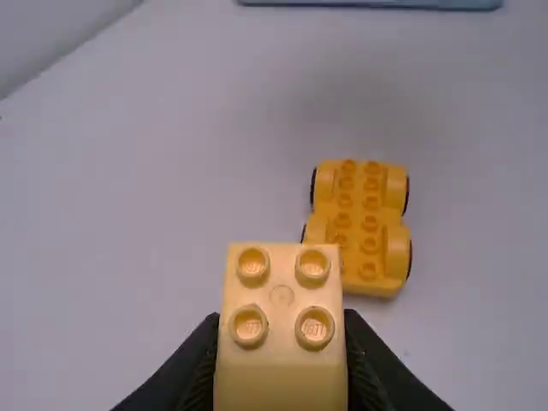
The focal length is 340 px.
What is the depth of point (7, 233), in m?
0.24
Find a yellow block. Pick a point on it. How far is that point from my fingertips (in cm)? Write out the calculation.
Where the fingertips would meet: at (283, 330), depth ≈ 9.5 cm
Yellow block: at (282, 351), depth ≈ 8.0 cm
Forward = object depth - fingertip depth = 8.0 - 9.5 = -1.5 cm
Right of the fingertips ≈ 0.0 cm
Down from the fingertips ≈ 0.0 cm
Total distance = sqrt(forward^2 + right^2 + down^2) = sqrt((-1.5)^2 + 0.0^2 + 0.0^2) = 1.5 cm
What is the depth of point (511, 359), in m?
0.16
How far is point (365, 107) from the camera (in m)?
0.30
